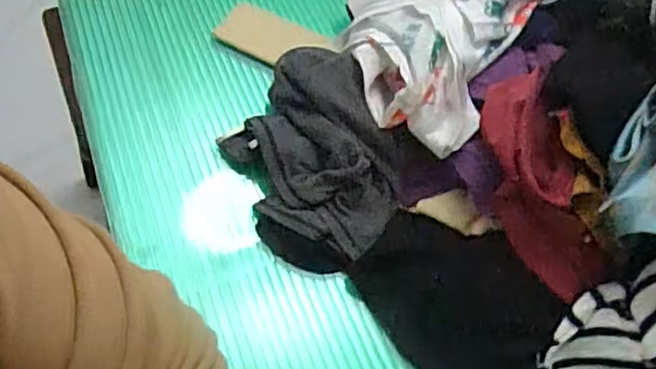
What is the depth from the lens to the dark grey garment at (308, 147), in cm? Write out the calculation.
Edge pixels: (278, 62), (373, 246)
Physical size across the view ≈ 21.8 cm
Apparent size = √((373 - 278)² + (246 - 62)²) = 207 px
Focal length ≈ 630 px
Depth = focal length × physical size / apparent size = 630 × 21.8 / 207 = 66.3 cm
